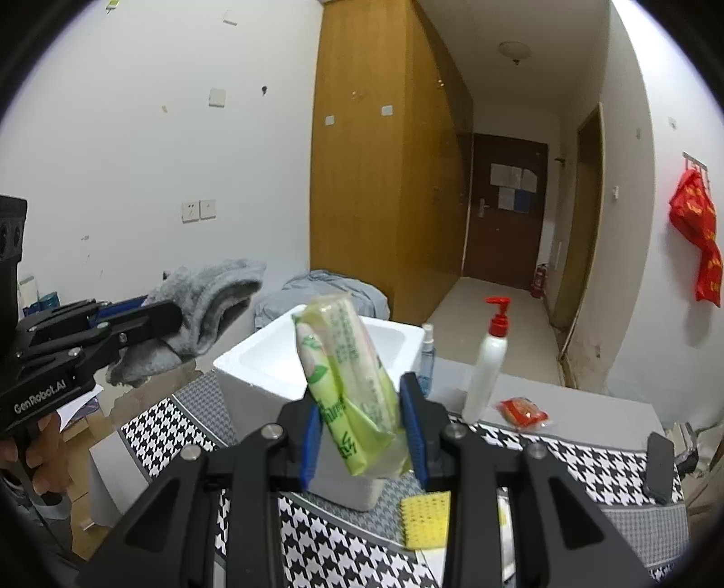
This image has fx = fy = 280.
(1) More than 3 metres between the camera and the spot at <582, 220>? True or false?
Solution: false
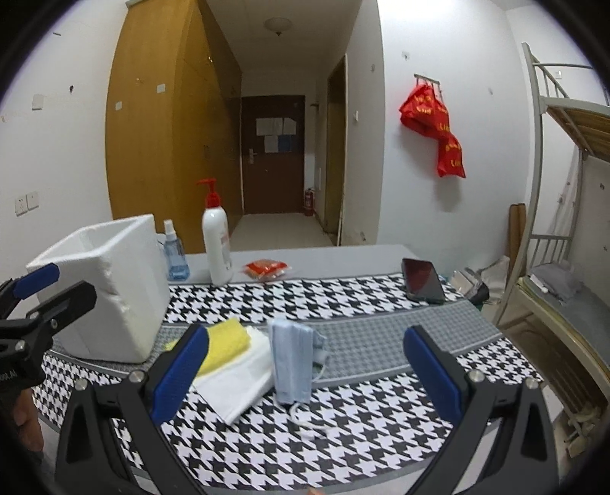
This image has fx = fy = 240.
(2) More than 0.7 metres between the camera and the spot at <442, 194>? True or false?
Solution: true
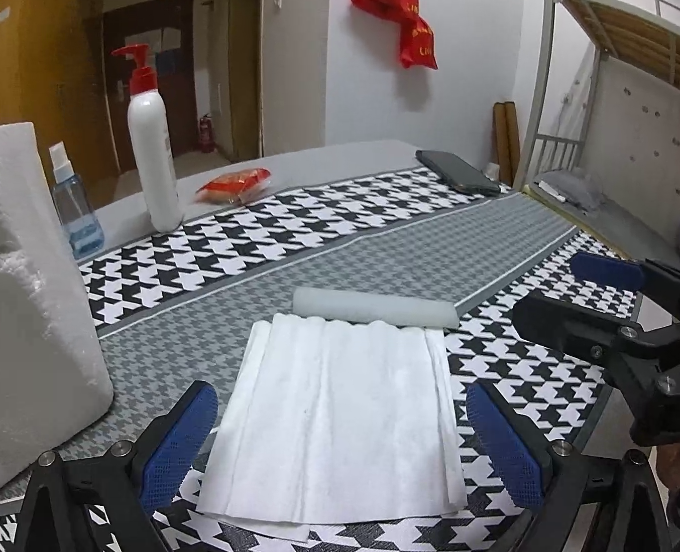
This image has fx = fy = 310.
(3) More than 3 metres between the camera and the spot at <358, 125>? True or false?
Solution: false
